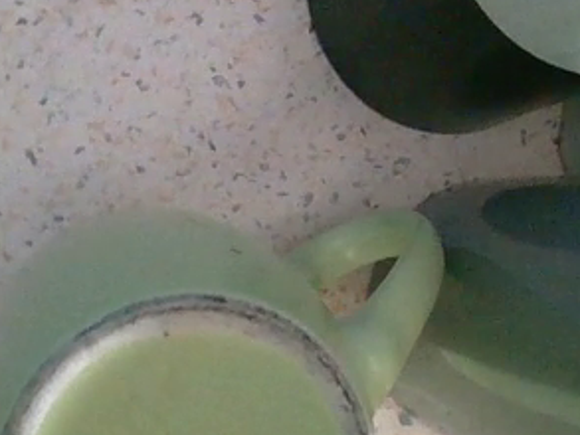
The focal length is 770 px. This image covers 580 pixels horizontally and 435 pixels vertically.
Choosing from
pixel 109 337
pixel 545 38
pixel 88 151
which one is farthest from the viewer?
pixel 88 151

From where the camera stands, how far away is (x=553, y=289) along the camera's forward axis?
0.145 m

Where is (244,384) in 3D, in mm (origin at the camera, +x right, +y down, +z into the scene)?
(-7, 25, 115)

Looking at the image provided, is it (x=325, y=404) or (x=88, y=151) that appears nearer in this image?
(x=325, y=404)

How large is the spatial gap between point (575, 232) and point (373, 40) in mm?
74

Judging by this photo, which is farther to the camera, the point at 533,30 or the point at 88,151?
the point at 88,151

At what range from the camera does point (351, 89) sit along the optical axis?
0.733 feet

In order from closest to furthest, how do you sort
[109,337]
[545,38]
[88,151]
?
[109,337] → [545,38] → [88,151]

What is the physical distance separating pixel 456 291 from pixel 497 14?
0.199 ft

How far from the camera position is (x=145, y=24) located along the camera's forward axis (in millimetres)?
210

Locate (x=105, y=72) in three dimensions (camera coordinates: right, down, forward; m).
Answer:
(-0.050, -0.039, 0.207)

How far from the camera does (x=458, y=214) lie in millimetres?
199

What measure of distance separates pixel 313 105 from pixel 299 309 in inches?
4.31

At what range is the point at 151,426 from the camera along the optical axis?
0.112 m

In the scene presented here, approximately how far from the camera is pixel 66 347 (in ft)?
0.356

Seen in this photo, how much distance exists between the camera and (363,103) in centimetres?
22.5

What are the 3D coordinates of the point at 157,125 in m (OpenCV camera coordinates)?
(-0.036, -0.025, 0.211)

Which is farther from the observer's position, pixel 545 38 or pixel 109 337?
pixel 545 38

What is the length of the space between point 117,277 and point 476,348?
0.080m

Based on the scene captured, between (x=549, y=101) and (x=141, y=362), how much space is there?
12.3 centimetres

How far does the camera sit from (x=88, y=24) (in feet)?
0.675

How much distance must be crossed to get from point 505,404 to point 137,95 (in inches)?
4.84

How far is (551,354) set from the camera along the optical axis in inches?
5.48
